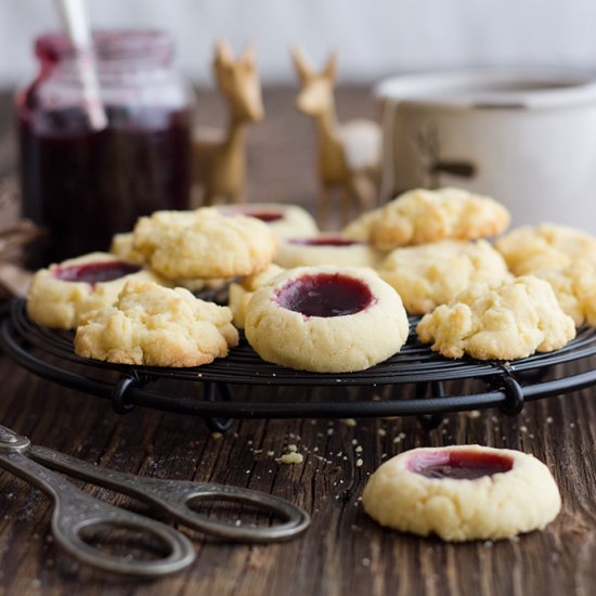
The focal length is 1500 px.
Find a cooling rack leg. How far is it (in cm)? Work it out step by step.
Pixel: (214, 397)
Endpoints: (217, 383), (219, 431)
Span in pixels = √((219 - 217)² + (431 - 383)²) = 48 px
Real span ≈ 1.6 cm
Depth = focal length × real span / span in pixels = 1500 × 1.6 / 48 = 50.0 cm
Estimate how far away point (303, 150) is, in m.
0.90
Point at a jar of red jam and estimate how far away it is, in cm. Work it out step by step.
Pixel: (109, 156)
Endpoints: (64, 258), (138, 30)
Span in pixels = √((138 - 64)² + (258 - 30)²) = 240 px
Real span ≈ 10.0 cm
Depth = focal length × real span / span in pixels = 1500 × 10.0 / 240 = 62.5 cm
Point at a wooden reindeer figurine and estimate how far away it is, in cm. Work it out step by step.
Pixel: (339, 143)
Endpoints: (296, 48), (361, 208)
Span in pixels = √((361 - 296)² + (208 - 48)²) = 173 px
Real span ≈ 8.3 cm
Depth = focal length × real span / span in pixels = 1500 × 8.3 / 173 = 72.0 cm
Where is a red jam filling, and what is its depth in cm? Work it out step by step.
Pixel: (460, 464)
Endpoints: (407, 465), (513, 464)
Span in pixels = √((513 - 407)² + (465 - 464)²) = 106 px
Real span ≈ 3.0 cm
Depth = focal length × real span / span in pixels = 1500 × 3.0 / 106 = 42.5 cm
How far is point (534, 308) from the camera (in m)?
0.47
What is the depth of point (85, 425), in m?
0.51
